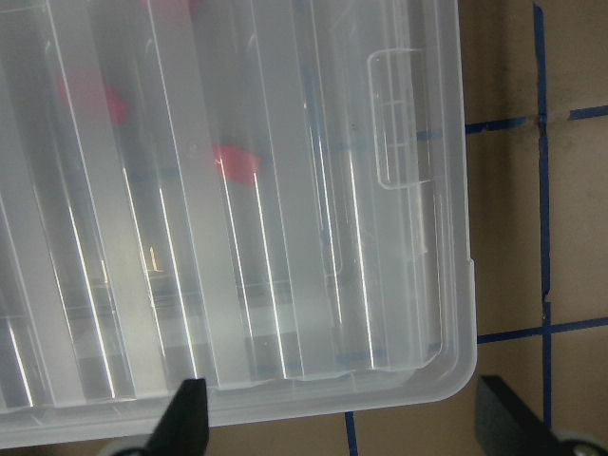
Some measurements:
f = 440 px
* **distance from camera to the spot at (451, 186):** 27.9 cm.
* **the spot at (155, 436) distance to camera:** 11.1 cm.
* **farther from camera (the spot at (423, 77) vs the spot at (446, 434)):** The spot at (446, 434).
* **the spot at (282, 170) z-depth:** 32.1 cm.
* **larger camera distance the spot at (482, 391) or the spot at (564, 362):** The spot at (564, 362).
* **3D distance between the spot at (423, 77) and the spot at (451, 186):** 7.3 cm.
